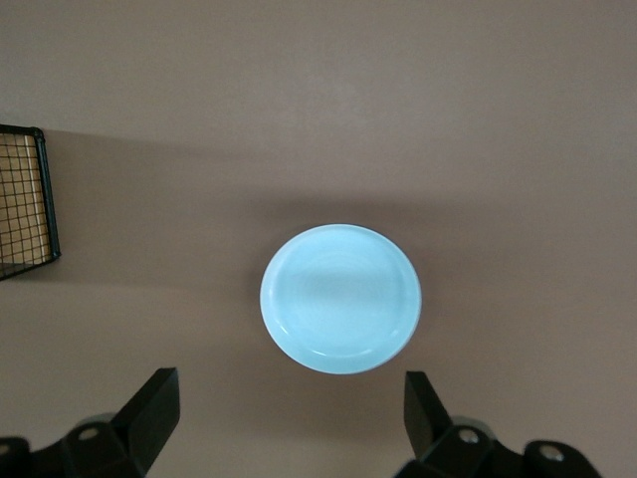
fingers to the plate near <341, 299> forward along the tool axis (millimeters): 296
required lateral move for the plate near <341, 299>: right
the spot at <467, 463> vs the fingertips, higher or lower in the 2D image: lower
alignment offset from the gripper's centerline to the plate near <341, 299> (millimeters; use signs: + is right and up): [39, -45]
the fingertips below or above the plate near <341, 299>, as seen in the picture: below
